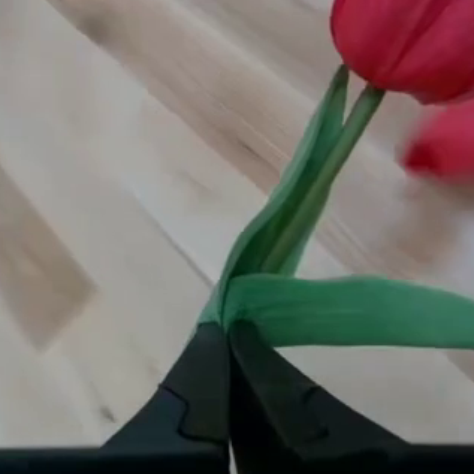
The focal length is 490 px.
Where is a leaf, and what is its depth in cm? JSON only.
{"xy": [353, 311], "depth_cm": 11.4}
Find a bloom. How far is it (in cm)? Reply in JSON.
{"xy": [429, 44], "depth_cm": 9.7}
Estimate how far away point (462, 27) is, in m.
0.095
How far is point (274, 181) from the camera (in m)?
0.212
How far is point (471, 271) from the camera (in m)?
0.174
